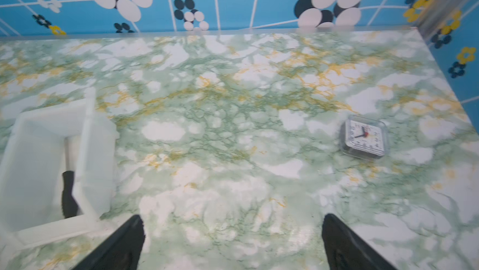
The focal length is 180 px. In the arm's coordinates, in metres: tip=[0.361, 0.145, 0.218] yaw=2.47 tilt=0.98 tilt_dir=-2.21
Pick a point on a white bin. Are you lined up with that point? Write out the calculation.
White bin: at (22, 211)
Going straight down, the gripper lands at: (230, 228)
Error right in the image ≈ -0.290 m
Error up in the image ≈ 0.022 m
Image right, in the arm's axes = (cos(yaw), sin(yaw)) = (cos(2.47), sin(2.47)) = (-0.783, 0.622)
Image up, in the arm's axes = (-sin(yaw), cos(yaw)) = (-0.622, -0.783)
Move = error right × image right + error up × image up = -0.290 × (-0.783, 0.622) + 0.022 × (-0.622, -0.783) = (0.213, -0.198) m
New position = tip + move = (0.361, 0.145) + (0.213, -0.198) = (0.574, -0.053) m
Distance to move = √(0.213² + (-0.198)²) = 0.291 m
Lined up (within 0.02 m)? 0.291 ≥ 0.02, so no
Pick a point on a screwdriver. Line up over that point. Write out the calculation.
Screwdriver: at (70, 207)
Going straight down, the gripper lands at: (230, 228)
Error right in the image ≈ -0.243 m
Error up in the image ≈ 0.028 m
Image right, in the arm's axes = (cos(yaw), sin(yaw)) = (cos(2.47), sin(2.47)) = (-0.783, 0.622)
Image up, in the arm's axes = (-sin(yaw), cos(yaw)) = (-0.622, -0.783)
Move = error right × image right + error up × image up = -0.243 × (-0.783, 0.622) + 0.028 × (-0.622, -0.783) = (0.173, -0.173) m
New position = tip + move = (0.361, 0.145) + (0.173, -0.173) = (0.534, -0.028) m
Distance to move = √(0.173² + (-0.173)²) = 0.245 m
Already lined up (within 0.02 m)? 0.245 ≥ 0.02, so no
